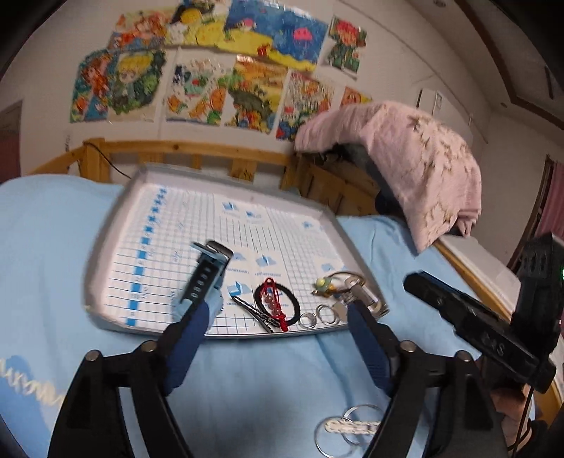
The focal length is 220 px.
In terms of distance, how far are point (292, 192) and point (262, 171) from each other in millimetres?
181

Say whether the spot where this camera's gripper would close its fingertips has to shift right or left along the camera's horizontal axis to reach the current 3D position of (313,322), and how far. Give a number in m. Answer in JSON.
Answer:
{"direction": "right", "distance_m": 0.041}

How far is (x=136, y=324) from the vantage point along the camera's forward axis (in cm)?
15.4

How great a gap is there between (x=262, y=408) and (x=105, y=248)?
0.210 m

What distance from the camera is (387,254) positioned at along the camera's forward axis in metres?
0.365

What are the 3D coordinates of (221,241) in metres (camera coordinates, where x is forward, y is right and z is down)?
(0.265, -0.071, -0.006)

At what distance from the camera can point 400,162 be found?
0.448 metres

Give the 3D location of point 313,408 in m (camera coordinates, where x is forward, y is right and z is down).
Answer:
(0.154, 0.031, 0.147)

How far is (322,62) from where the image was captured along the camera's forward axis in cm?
78.0

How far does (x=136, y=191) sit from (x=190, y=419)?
0.931 feet

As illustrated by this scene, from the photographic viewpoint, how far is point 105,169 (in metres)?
0.704

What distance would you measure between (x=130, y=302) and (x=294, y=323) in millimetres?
169

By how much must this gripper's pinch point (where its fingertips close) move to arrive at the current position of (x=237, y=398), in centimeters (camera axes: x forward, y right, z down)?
(1.6, -3.4, 9.3)

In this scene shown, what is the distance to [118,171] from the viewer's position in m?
0.754

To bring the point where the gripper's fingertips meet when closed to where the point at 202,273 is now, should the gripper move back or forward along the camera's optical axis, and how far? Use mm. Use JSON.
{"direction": "forward", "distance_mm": 29}

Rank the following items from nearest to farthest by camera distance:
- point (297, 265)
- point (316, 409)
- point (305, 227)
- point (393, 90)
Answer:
1. point (316, 409)
2. point (297, 265)
3. point (305, 227)
4. point (393, 90)

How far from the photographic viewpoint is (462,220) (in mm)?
548

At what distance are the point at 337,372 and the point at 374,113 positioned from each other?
62.6cm

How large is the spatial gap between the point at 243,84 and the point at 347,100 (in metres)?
0.557

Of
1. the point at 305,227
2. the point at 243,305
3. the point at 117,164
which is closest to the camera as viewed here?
the point at 243,305

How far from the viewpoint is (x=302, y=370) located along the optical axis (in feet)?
0.615

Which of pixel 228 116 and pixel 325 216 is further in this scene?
pixel 228 116

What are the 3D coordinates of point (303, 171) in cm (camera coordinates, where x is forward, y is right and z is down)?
(101.1, 11.9, -36.2)

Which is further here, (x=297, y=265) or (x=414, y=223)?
(x=414, y=223)

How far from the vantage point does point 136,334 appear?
0.151 m

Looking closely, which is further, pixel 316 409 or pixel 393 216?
pixel 393 216

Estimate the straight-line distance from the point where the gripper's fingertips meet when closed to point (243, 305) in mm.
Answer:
93
